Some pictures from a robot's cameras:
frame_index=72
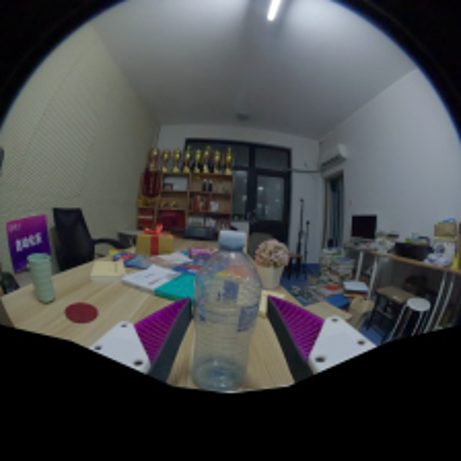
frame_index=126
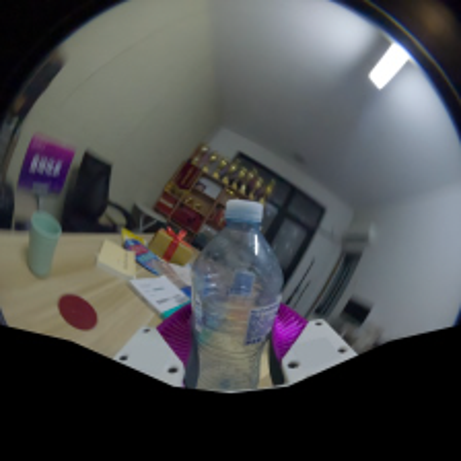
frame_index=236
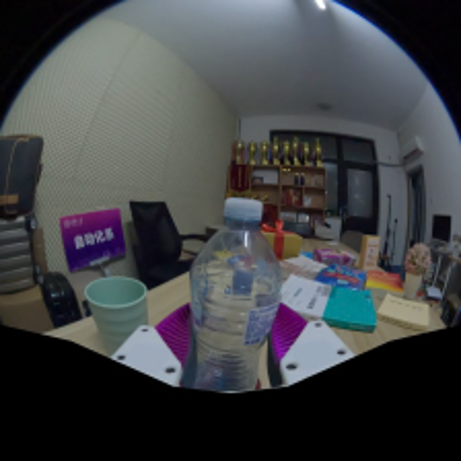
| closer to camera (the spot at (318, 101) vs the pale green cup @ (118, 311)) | pale green cup @ (118, 311) |
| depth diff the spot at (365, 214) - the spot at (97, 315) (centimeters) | 272 |
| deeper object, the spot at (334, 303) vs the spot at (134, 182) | spot at (134, 182) |
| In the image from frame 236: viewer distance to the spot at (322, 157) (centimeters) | 305 |
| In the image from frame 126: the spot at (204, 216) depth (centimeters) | 332 |
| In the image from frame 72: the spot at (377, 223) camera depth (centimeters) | 194 |
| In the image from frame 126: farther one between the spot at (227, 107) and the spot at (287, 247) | spot at (287, 247) |
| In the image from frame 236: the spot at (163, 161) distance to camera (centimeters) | 180 |
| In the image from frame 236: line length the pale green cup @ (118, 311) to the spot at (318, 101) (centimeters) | 362 |
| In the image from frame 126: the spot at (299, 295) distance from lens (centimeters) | 368 |
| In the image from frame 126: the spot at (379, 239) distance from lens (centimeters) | 236 |
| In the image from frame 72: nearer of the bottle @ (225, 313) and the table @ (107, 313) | bottle |
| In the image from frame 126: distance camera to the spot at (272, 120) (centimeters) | 258 |
